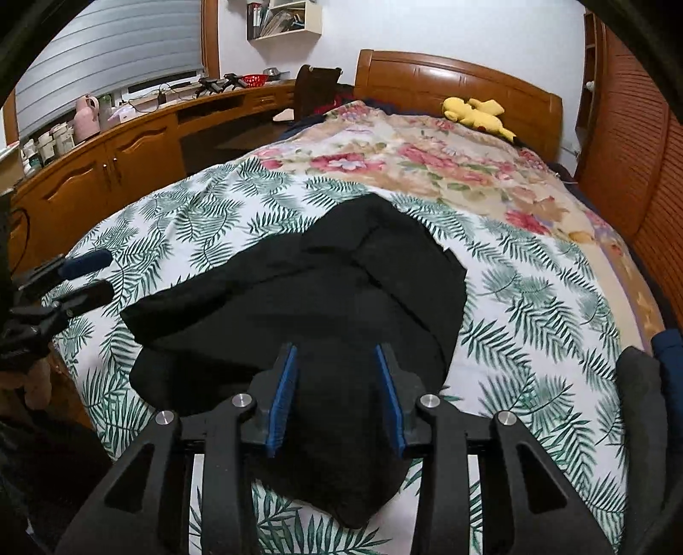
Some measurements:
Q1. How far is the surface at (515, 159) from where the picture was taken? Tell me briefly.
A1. It's 938 millimeters away.

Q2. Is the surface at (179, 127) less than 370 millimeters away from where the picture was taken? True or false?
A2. false

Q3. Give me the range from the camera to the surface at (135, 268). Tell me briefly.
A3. Close to 325 millimeters.

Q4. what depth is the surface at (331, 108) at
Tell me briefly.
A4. 1195 millimeters from the camera.

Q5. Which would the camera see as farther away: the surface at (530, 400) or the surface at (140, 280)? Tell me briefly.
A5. It's the surface at (140, 280).

